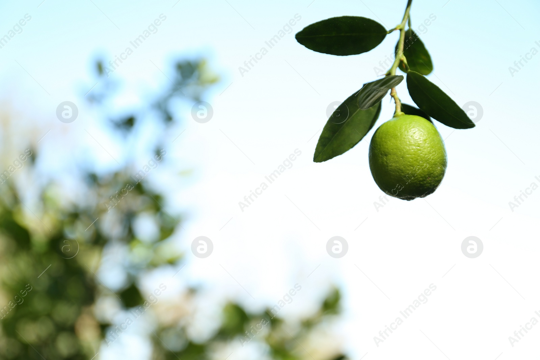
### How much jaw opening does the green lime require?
I'd say 47 millimetres.

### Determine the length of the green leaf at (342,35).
About 53 millimetres, I think.

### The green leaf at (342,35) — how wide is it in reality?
It measures about 23 millimetres.

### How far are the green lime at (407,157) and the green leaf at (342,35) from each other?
They're about 83 millimetres apart.

